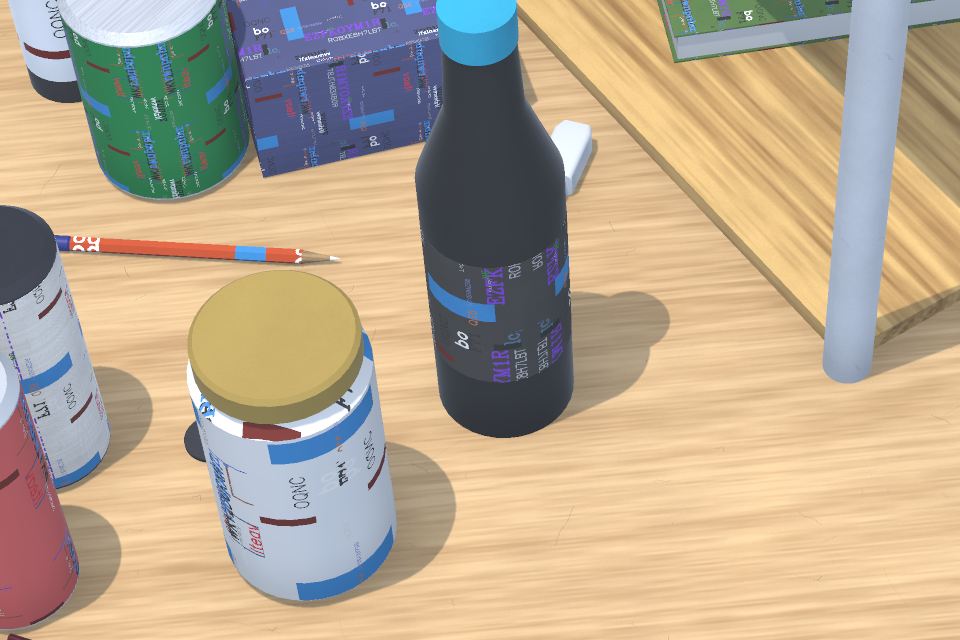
Out of the jar at pixel [292, 433] and the pencil at pixel [189, 250], the one further from the camera is the pencil.
From the viewpoint of this photo, the can at pixel [159, 92] is 1.12 meters away.
The box at pixel [335, 77] sits 1.15 meters from the camera.
